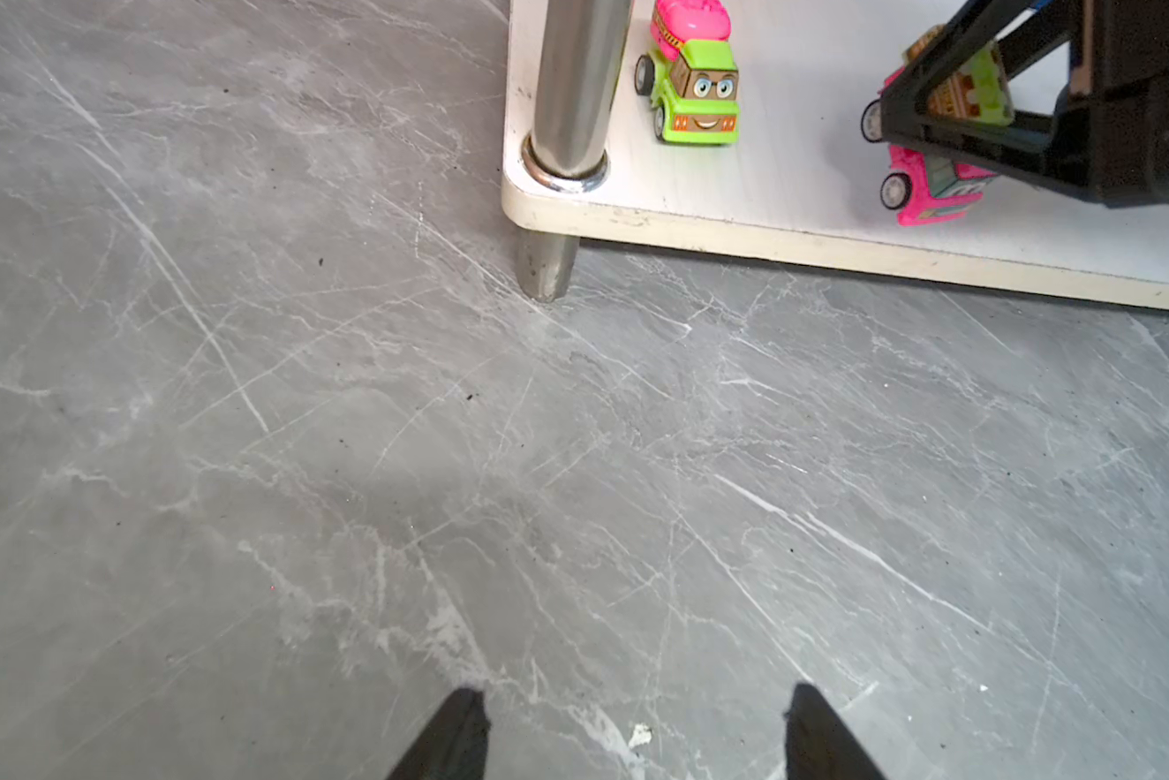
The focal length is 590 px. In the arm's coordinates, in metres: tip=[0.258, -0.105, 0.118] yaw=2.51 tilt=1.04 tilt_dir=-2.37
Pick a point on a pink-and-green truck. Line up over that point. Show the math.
Pink-and-green truck: at (935, 192)
Where the gripper would land: (546, 740)
Error right in the picture ≈ 0.103 m
Error up in the picture ≈ 0.145 m
Picture right, in the arm's axes = (cos(yaw), sin(yaw)) = (cos(2.51), sin(2.51)) = (-0.807, 0.590)
Picture up, in the arm's axes = (-sin(yaw), cos(yaw)) = (-0.590, -0.807)
Move = error right · picture right + error up · picture up = 0.103 · (-0.807, 0.590) + 0.145 · (-0.590, -0.807) = (-0.169, -0.056) m
Goal = tip + move = (0.258, -0.105) + (-0.169, -0.056) = (0.089, -0.161) m
Length of the move = √((-0.169)² + (-0.056)²) = 0.178 m
Lined up before moving (within 0.02 m)? 0.178 ≥ 0.02, so no
